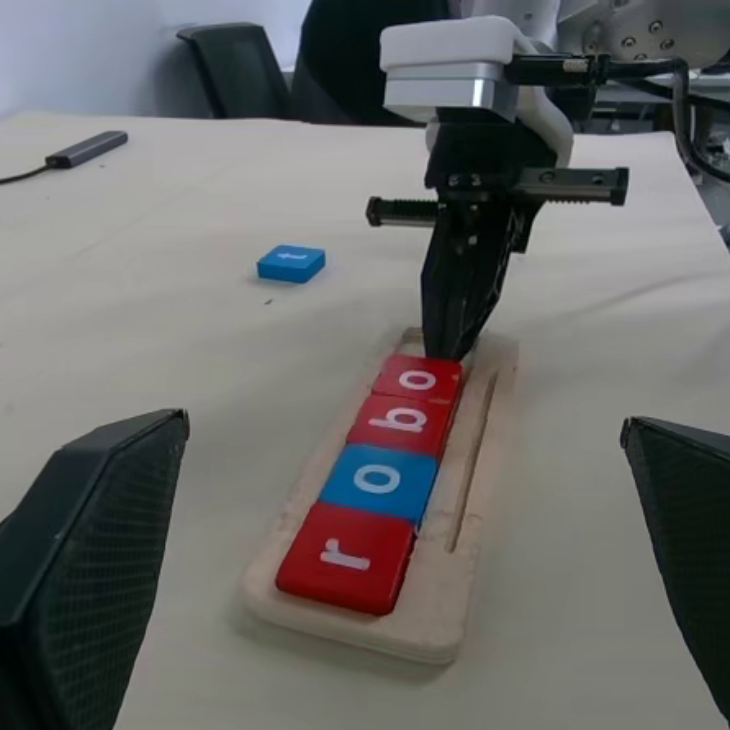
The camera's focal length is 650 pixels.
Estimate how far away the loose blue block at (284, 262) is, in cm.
37.6
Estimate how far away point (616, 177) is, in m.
0.25
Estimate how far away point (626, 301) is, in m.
0.34
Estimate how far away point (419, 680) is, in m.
0.17
